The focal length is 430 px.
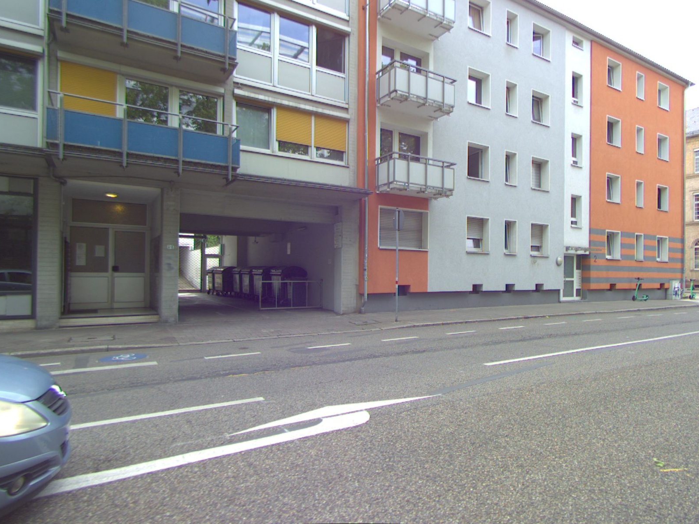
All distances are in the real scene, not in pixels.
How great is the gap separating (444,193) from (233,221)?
8304mm

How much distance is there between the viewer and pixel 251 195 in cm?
1282

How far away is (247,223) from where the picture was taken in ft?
57.4

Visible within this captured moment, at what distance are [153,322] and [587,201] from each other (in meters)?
19.4

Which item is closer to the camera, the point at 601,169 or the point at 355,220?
the point at 355,220

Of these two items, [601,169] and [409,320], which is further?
[601,169]

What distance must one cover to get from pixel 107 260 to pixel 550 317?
13372 mm

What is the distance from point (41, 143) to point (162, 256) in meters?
3.46

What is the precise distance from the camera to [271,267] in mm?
16366

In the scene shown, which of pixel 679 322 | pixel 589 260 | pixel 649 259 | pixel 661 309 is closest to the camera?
pixel 679 322

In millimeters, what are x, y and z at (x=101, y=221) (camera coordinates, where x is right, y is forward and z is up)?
(-7138, 12527, 1115)

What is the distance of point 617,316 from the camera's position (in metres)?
13.7

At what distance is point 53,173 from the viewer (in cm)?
983

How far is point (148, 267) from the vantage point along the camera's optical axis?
43.1 feet

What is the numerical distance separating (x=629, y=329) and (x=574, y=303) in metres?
7.25

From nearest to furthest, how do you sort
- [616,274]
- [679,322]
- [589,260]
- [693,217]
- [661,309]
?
[679,322]
[661,309]
[589,260]
[616,274]
[693,217]

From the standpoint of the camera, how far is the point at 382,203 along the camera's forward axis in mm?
14370

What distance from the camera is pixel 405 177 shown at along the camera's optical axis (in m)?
13.5

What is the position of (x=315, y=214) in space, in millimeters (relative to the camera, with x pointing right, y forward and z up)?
(-1097, 13881, 1480)

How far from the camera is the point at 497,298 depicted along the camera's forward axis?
17.4 metres

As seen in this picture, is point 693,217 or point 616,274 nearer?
point 616,274

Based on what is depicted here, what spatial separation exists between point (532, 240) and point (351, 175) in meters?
9.59

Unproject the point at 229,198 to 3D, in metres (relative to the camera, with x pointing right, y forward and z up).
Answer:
(-3.46, 12.49, 1.76)
